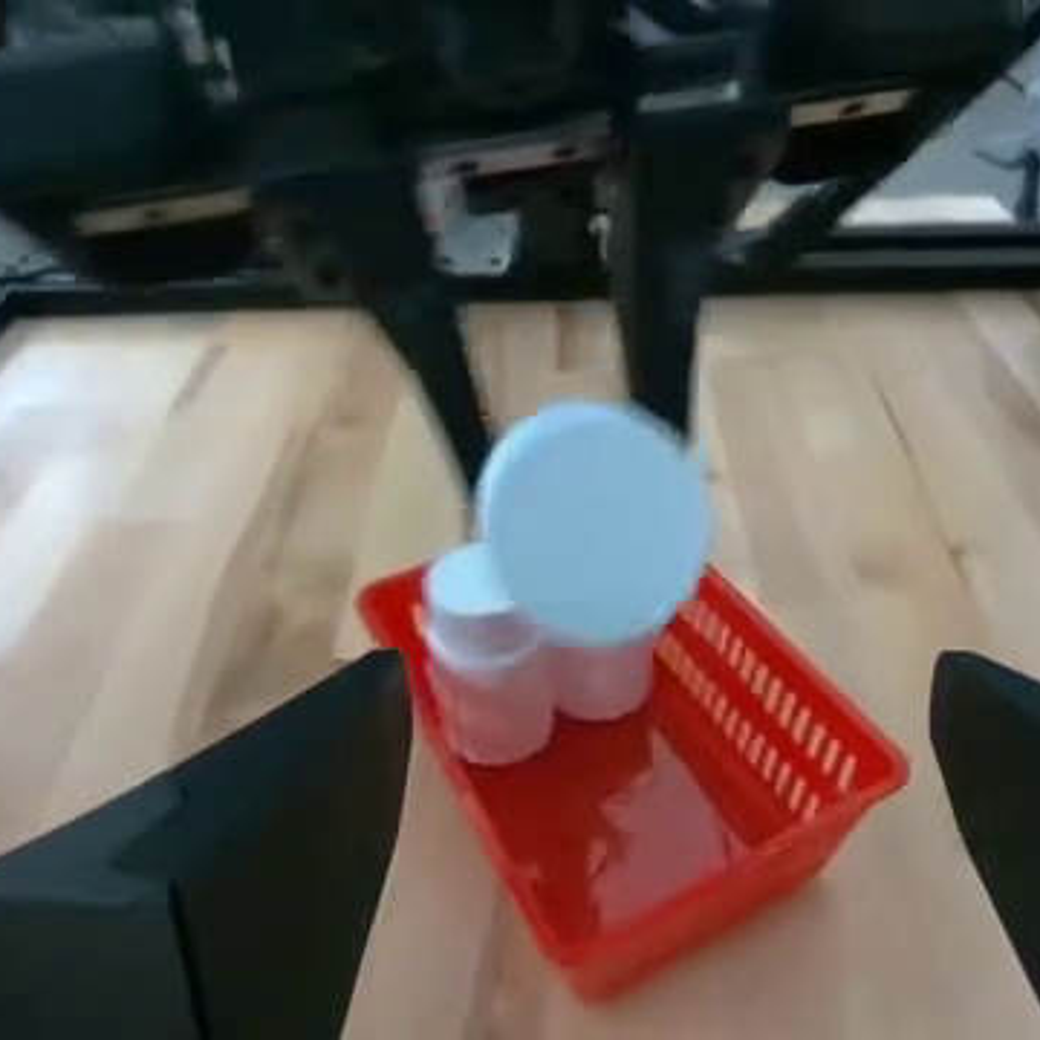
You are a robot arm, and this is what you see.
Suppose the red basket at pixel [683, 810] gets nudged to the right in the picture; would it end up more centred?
No

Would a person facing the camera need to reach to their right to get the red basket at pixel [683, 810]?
No

